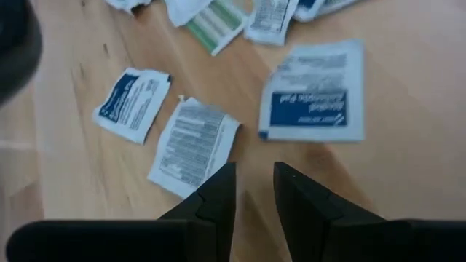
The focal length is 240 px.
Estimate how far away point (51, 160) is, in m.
0.172
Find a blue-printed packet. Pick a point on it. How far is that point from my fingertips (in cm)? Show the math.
Where the fingertips would meet: at (256, 174), depth ≈ 11.0 cm
Blue-printed packet: at (314, 102), depth ≈ 11.7 cm
Ahead = object depth − fingertip depth = 11.7 − 11.0 = 0.7 cm
Right of the fingertips ≈ 3.0 cm
Down from the fingertips ≈ -3.4 cm
Total distance = √(ahead² + right² + down²) = √(0.7² + 3.0² + (-3.4)²) = 4.6 cm
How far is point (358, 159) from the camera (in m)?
0.103
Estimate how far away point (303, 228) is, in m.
0.072
